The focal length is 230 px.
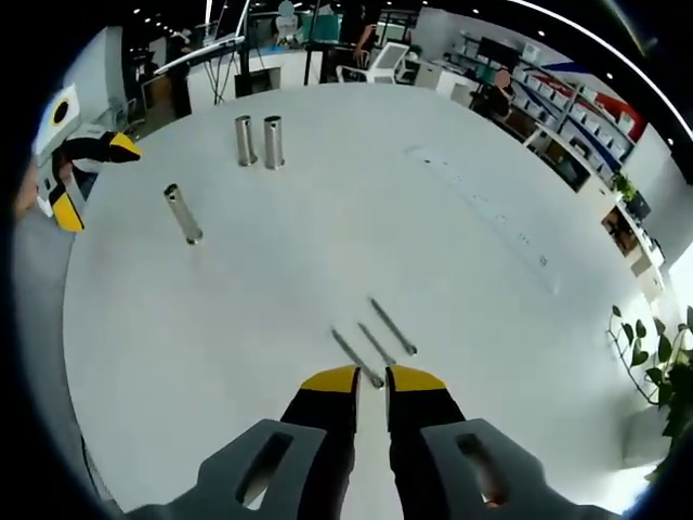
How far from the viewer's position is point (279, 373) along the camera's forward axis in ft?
0.434

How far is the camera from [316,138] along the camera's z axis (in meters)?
0.301

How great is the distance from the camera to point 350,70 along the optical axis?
1.601 metres

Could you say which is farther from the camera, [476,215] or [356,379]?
[476,215]

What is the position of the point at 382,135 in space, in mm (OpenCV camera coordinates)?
(35, -211, 336)

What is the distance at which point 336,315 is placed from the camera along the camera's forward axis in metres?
0.162

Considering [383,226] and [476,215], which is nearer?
[383,226]

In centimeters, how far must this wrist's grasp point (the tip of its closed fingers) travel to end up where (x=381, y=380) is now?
2.5

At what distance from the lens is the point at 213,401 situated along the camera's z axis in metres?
0.110

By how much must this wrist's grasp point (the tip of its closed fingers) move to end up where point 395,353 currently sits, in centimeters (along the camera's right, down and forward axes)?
(2.0, 0.2, 2.7)

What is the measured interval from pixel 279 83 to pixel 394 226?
2109 millimetres

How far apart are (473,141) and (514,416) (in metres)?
0.519

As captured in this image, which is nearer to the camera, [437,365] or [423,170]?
[437,365]

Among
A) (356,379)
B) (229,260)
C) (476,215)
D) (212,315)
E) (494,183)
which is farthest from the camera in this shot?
(494,183)

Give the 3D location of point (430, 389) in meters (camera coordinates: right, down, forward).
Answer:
(0.028, 0.050, 0.079)

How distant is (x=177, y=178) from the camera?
218mm

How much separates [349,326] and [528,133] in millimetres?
5417

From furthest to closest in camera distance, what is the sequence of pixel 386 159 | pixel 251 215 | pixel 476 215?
pixel 386 159
pixel 476 215
pixel 251 215

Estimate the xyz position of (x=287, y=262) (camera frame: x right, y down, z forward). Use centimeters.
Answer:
(-6.0, -0.1, 17.9)

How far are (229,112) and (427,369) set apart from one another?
1.827ft

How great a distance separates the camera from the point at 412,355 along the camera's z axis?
0.153 metres

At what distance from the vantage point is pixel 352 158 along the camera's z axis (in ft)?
0.917

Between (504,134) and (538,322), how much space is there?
68.4 centimetres

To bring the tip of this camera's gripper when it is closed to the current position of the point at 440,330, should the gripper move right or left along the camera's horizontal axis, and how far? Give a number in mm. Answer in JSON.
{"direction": "right", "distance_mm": 58}

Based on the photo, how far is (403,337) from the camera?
15.8 centimetres

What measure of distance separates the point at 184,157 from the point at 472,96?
4289 mm

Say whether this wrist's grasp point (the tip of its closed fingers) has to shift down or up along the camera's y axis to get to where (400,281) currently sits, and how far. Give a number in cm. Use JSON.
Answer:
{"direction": "up", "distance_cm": 4.7}
